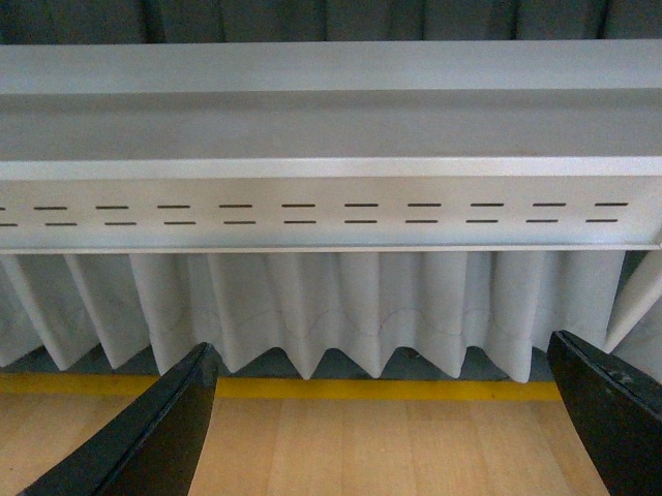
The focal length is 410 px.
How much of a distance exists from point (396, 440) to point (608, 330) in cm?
41.2

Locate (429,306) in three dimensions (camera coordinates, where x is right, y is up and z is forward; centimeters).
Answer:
(17.8, -9.7, 74.8)

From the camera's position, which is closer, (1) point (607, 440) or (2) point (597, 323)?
(1) point (607, 440)

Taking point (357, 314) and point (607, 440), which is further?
point (357, 314)

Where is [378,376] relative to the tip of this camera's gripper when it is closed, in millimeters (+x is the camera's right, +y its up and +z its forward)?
(80, -210, 671)

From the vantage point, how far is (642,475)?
73 millimetres

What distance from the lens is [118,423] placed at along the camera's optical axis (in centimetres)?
7.3

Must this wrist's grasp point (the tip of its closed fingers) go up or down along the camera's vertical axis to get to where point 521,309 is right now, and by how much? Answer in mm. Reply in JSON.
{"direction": "down", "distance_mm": 75}

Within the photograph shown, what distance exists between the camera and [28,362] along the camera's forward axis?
0.854 meters

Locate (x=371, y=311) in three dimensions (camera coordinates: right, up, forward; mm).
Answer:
(72, -104, 733)

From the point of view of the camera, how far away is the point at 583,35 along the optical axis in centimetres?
57.8

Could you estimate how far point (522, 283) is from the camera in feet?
2.236

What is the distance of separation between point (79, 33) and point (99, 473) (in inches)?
28.34

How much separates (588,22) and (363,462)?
74.7cm

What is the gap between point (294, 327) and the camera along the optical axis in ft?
2.494

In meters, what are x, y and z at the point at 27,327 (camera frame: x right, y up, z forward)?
(-0.612, -0.149, 0.821)

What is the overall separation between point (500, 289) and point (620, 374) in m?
0.680

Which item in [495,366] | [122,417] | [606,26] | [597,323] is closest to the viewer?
[122,417]

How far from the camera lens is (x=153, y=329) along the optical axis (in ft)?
2.392

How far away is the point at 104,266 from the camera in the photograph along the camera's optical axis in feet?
2.383

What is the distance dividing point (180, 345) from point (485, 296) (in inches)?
22.79

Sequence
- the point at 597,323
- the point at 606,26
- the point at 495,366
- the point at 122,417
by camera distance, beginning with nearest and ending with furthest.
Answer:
the point at 122,417
the point at 606,26
the point at 597,323
the point at 495,366

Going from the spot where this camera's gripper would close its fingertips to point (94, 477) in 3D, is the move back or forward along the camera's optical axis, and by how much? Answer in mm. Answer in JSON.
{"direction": "back", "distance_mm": 39}

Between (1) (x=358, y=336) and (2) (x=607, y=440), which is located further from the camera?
(1) (x=358, y=336)

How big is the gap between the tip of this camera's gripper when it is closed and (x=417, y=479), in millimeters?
669

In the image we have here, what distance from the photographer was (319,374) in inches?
31.98

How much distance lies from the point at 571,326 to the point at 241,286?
58.1 centimetres
